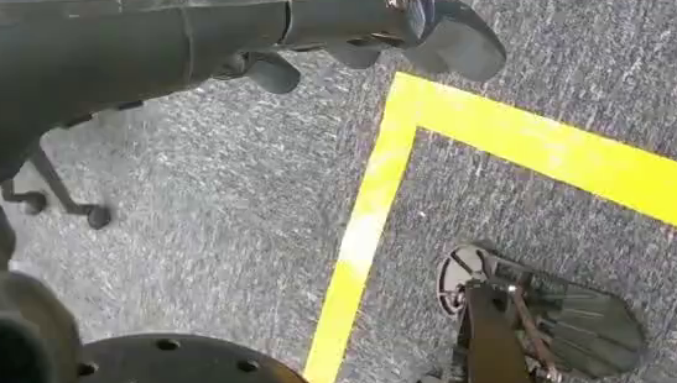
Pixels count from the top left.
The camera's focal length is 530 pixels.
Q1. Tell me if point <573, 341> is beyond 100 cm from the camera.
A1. No.

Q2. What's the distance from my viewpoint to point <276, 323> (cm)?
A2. 90.3

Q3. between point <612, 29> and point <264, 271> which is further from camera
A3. point <264, 271>

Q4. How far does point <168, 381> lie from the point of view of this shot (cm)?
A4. 17.1

